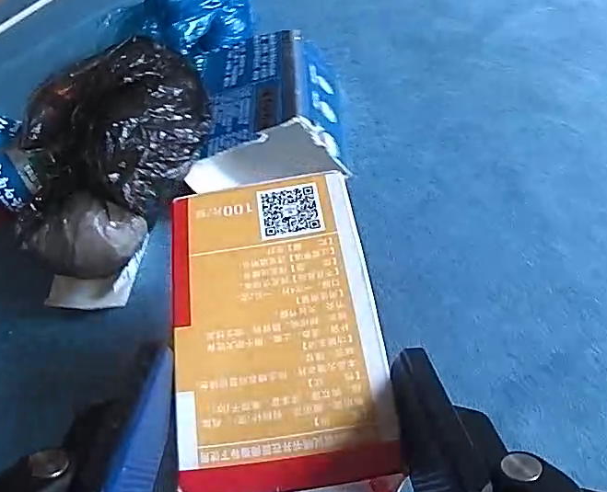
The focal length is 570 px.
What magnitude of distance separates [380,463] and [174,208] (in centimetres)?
8.2

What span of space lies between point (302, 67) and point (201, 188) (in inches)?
2.89

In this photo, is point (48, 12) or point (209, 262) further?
point (48, 12)

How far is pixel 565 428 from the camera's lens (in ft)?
0.532

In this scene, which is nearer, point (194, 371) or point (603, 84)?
point (194, 371)

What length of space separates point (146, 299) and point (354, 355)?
0.150m

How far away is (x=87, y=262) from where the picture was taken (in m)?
0.221

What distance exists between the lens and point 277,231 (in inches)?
5.35

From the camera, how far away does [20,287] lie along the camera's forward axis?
0.269 meters

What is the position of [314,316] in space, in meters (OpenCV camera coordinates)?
(0.002, 0.015, 0.121)

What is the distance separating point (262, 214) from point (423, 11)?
239 mm

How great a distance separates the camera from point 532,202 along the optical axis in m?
0.217

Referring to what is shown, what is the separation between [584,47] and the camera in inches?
10.30

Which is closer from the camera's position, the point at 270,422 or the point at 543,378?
the point at 270,422

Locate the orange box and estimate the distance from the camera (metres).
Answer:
[277,322], 0.121 metres

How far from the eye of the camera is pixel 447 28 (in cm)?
30.1

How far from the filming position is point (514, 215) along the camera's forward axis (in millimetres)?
215

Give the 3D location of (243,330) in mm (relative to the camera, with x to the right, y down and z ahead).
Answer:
(-13, 18, 121)
